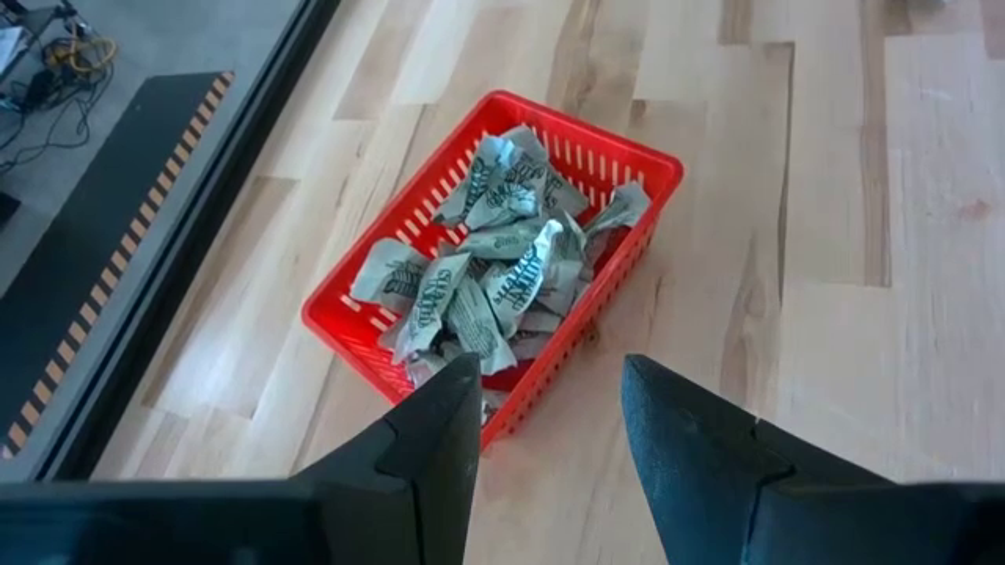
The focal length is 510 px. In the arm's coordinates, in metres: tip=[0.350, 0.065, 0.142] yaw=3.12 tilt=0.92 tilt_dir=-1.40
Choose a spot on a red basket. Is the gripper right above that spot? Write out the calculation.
Red basket: at (599, 159)
Going straight down, the gripper lands at: (608, 487)
Gap right in the picture ≈ 0.015 m
Gap up in the picture ≈ 0.136 m
Picture right, in the arm's axes = (cos(yaw), sin(yaw)) = (cos(3.12), sin(3.12)) = (-1.000, 0.022)
Picture up, in the arm's axes = (-sin(yaw), cos(yaw)) = (-0.022, -1.000)
Move = gap right × picture right + gap up × picture up = 0.015 × (-1.000, 0.022) + 0.136 × (-0.022, -1.000) = (-0.018, -0.136) m
Goal = tip + move = (0.350, 0.065) + (-0.018, -0.136) = (0.332, -0.071) m
Distance to move = √((-0.018)² + (-0.136)²) = 0.137 m
Lined up (within 0.02 m)? 0.137 ≥ 0.02, so no
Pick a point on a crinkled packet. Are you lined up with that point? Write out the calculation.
Crinkled packet: at (385, 284)
Going straight down, the gripper lands at: (608, 487)
Gap right in the picture ≈ -0.090 m
Gap up in the picture ≈ 0.084 m
Picture right, in the arm's axes = (cos(yaw), sin(yaw)) = (cos(3.12), sin(3.12)) = (-1.000, 0.022)
Picture up, in the arm's axes = (-sin(yaw), cos(yaw)) = (-0.022, -1.000)
Move = gap right × picture right + gap up × picture up = -0.090 × (-1.000, 0.022) + 0.084 × (-0.022, -1.000) = (0.088, -0.086) m
Goal = tip + move = (0.350, 0.065) + (0.088, -0.086) = (0.438, -0.021) m
Distance to move = √(0.088² + (-0.086)²) = 0.123 m
Lined up (within 0.02 m)? 0.123 ≥ 0.02, so no
